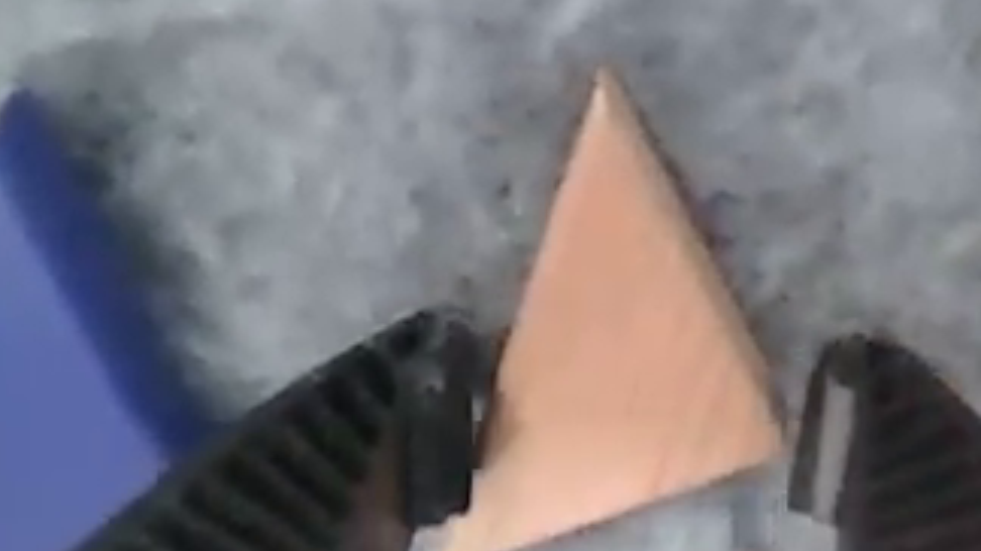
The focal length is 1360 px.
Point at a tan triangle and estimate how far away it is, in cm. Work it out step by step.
Pixel: (637, 373)
Opposite edges: (518, 316), (765, 389)
Size in pixels = √((765 − 518)² + (389 − 316)²) = 258 px
Physical size ≈ 2.1 cm
Distance = focal length × physical size / size in pixels = 1360 × 2.1 / 258 = 11.1 cm
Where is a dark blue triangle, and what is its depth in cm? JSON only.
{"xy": [22, 401], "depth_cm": 10.8}
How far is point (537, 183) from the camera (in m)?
0.11
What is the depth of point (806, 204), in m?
0.11
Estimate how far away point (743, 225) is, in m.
0.11
